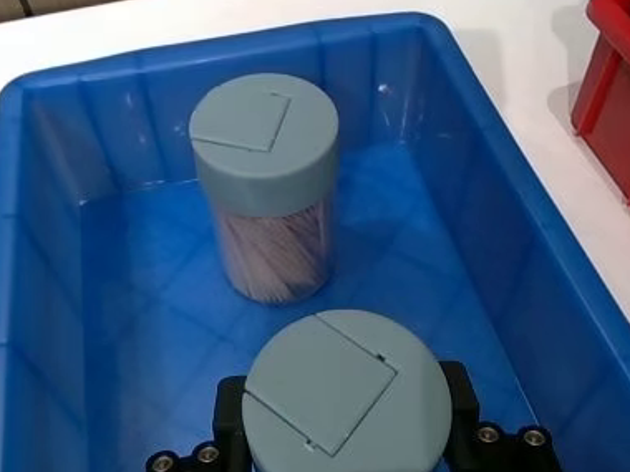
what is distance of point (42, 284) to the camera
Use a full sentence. In camera coordinates, point (42, 284) has a depth of 0.209 m.
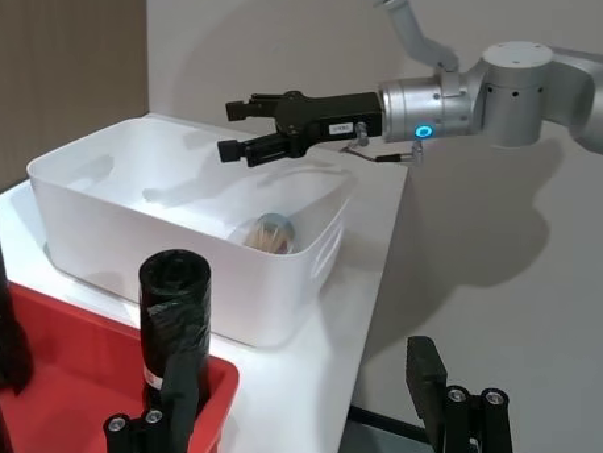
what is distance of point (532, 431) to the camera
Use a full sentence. In camera coordinates, point (532, 431) has a depth of 1.089 m.
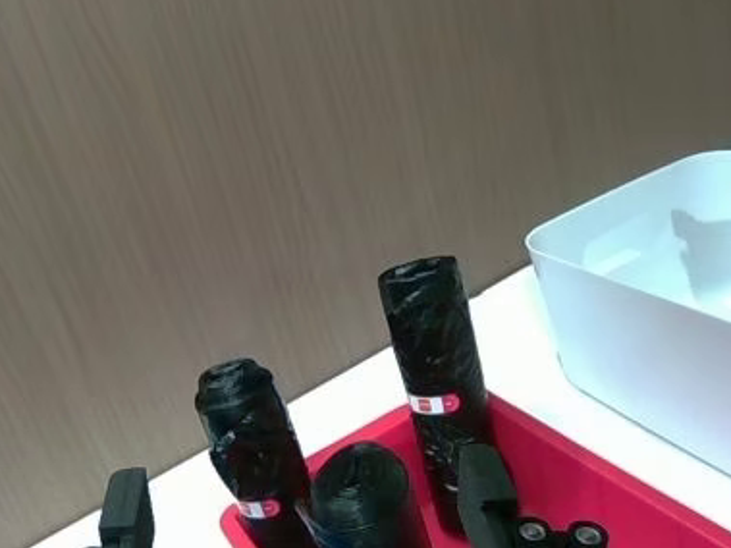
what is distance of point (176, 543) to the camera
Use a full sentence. In camera coordinates, point (176, 543) has a depth of 0.519 m.
